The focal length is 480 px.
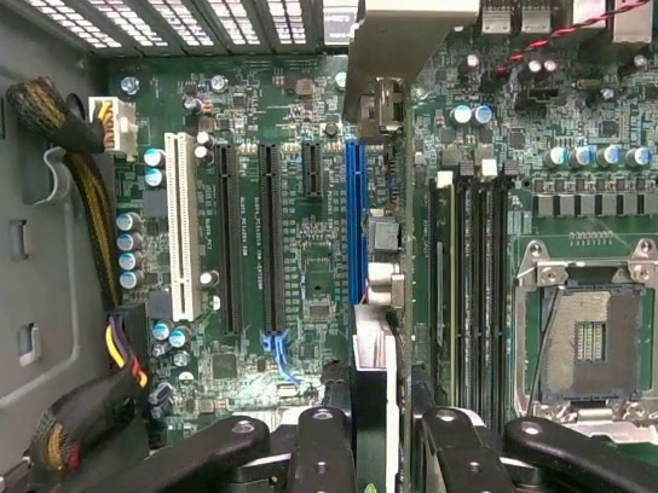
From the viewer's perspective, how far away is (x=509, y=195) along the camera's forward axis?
227 millimetres

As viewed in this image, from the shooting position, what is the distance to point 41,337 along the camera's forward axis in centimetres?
18.6

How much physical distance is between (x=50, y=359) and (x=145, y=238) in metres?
0.066

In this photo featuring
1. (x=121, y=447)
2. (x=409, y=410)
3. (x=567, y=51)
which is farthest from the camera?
(x=567, y=51)

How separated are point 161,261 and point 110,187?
0.042m

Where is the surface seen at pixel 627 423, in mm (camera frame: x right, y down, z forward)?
(148, 88, 229)

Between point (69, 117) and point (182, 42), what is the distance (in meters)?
0.067

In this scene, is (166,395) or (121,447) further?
(166,395)

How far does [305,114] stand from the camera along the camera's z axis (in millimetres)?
225

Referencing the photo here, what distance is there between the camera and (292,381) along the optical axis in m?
0.236

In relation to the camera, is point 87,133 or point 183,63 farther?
point 183,63

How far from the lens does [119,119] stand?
20.6 centimetres

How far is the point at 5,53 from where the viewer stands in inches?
6.53

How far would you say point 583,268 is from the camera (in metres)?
0.229

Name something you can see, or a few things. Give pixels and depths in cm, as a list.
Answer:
- gpu (374, 361): 12.2 cm
- motherboard (312, 272): 23.1 cm
- bare processor socket (590, 336): 23.3 cm

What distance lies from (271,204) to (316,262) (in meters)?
0.035

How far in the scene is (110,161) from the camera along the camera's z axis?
22.5 cm

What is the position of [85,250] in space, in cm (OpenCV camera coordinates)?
(-10.9, 0.2, 21.6)
